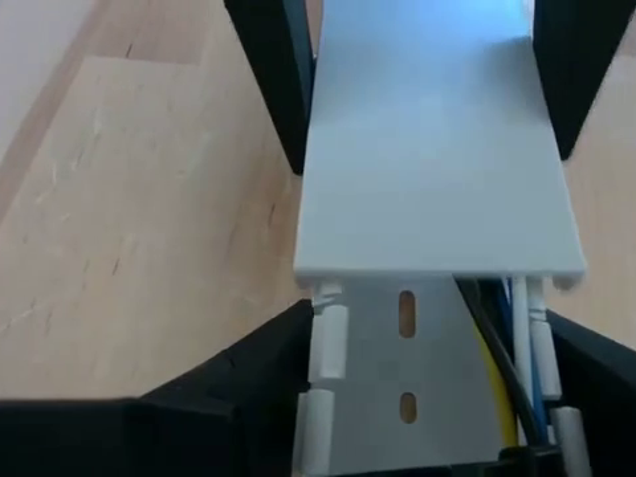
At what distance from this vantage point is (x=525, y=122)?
0.301ft

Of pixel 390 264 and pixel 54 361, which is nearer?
pixel 390 264

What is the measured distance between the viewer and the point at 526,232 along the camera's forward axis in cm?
8.1

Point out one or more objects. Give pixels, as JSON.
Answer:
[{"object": "wires", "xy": [509, 384]}]

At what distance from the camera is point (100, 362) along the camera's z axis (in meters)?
0.128

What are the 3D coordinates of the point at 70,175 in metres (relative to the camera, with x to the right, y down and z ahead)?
(-0.084, -0.022, 0.155)

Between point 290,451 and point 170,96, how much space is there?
0.138 metres

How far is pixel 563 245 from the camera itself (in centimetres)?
7.9

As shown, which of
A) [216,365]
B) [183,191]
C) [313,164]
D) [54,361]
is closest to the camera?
[216,365]

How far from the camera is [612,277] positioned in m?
0.134

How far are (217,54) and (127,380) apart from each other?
0.417ft

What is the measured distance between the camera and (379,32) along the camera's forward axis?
10.9 cm

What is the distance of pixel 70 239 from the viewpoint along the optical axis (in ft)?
0.475

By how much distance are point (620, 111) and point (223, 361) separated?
18.1 cm

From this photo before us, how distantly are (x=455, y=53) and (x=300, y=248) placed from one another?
2.48 inches

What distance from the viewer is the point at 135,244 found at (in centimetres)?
14.3

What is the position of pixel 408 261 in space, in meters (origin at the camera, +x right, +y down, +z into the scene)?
(0.018, 0.005, 0.082)

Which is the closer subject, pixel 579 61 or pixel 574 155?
pixel 579 61
